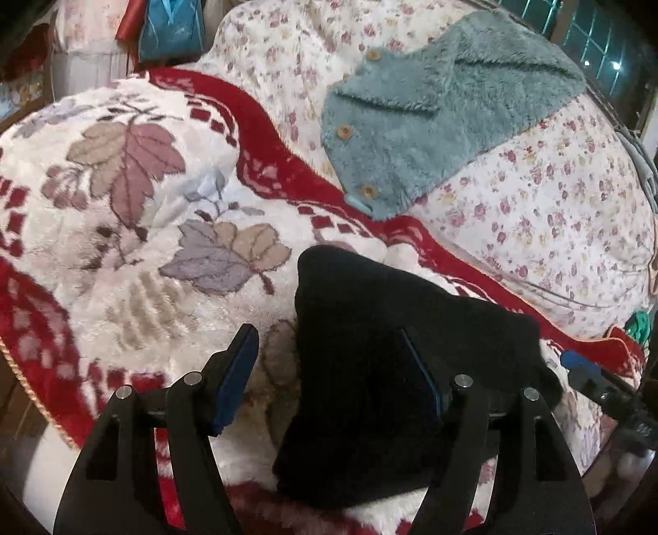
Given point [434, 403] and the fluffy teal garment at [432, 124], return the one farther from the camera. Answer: the fluffy teal garment at [432, 124]
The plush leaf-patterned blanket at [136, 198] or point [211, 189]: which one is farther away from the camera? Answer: point [211, 189]
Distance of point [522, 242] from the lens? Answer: ~38.7 cm
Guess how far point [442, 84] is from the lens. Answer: ~31.4 cm
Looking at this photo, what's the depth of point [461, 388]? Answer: ~6.8 cm
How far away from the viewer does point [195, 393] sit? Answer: ~6.7 cm
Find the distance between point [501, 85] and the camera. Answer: ~30.3 cm
